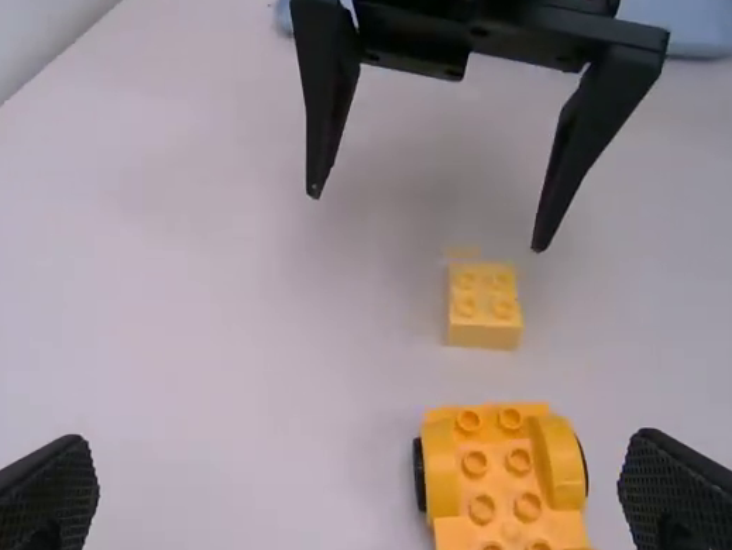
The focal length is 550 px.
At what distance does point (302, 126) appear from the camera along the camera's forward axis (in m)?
0.38

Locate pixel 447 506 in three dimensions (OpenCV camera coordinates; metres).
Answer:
(0.028, 0.080, 0.192)

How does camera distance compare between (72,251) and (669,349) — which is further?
(72,251)

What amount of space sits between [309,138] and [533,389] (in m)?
0.15

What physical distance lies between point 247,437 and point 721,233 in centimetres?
26.7

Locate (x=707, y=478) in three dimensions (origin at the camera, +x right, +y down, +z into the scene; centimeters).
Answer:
(4.6, 2.7, 7.4)

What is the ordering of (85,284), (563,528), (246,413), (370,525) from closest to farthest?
(563,528) < (370,525) < (246,413) < (85,284)

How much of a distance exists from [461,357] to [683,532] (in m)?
0.18

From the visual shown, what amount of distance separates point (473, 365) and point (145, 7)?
0.48m

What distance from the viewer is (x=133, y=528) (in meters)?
0.22

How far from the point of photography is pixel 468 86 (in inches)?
15.84

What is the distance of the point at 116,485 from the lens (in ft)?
0.75

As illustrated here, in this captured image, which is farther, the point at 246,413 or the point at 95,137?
the point at 95,137

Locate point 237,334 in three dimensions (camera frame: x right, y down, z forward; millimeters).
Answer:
(-64, 30, 273)

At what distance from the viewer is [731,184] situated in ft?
1.05

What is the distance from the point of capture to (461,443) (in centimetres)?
20.7

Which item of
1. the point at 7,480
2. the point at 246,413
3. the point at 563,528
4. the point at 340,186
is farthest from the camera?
the point at 340,186

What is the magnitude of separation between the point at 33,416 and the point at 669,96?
16.90 inches

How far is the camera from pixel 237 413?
9.68 inches

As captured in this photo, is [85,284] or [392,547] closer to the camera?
[392,547]

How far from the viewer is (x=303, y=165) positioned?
1.163ft

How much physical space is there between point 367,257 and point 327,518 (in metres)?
0.14

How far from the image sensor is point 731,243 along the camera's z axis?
0.29 metres
